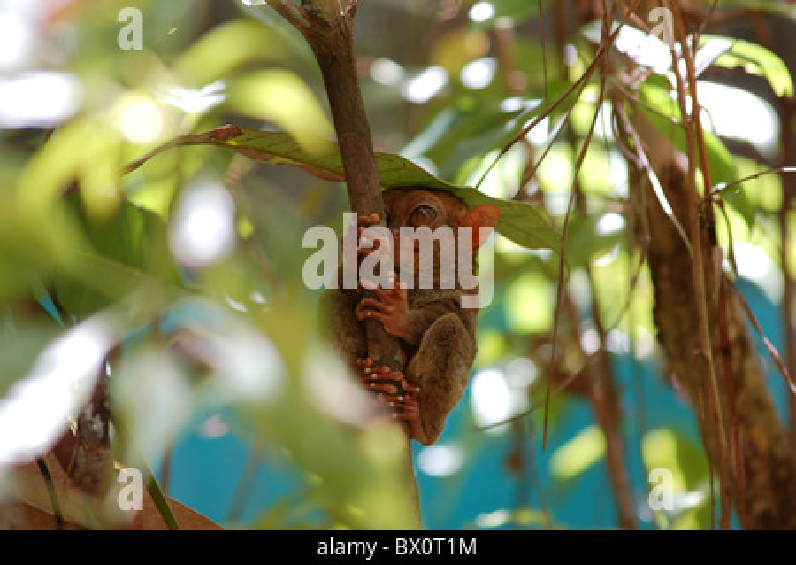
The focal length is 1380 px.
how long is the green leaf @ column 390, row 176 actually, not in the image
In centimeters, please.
20.0
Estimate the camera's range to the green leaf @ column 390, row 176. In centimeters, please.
63.9
